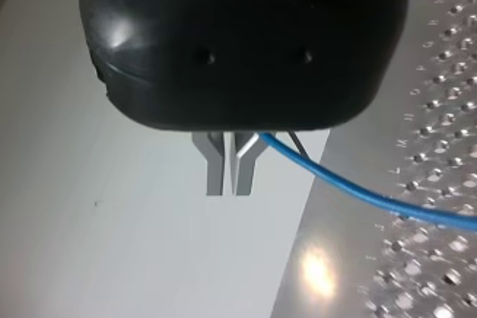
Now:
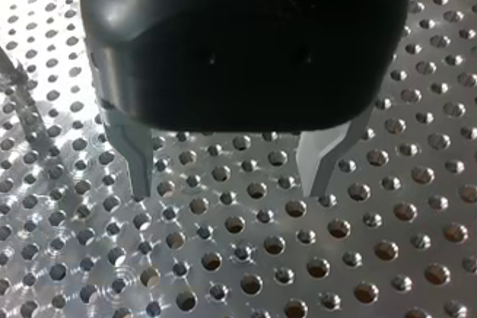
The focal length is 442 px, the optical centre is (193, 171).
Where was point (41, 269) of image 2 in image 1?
out of view
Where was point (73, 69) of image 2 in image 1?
out of view
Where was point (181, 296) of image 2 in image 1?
out of view
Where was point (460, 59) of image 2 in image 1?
out of view
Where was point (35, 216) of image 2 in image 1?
out of view
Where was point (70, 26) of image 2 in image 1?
out of view
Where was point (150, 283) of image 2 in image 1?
out of view
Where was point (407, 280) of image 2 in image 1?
out of view
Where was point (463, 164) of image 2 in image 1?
out of view
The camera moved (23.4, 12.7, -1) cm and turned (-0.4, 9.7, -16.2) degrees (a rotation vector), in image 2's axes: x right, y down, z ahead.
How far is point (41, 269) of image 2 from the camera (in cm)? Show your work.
Same point in image 1: out of view, so can't triangulate
Depth by eye ≈ 21.0 cm
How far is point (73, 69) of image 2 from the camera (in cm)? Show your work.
Same point in image 1: out of view, so can't triangulate
Depth by eye ≈ 27.8 cm
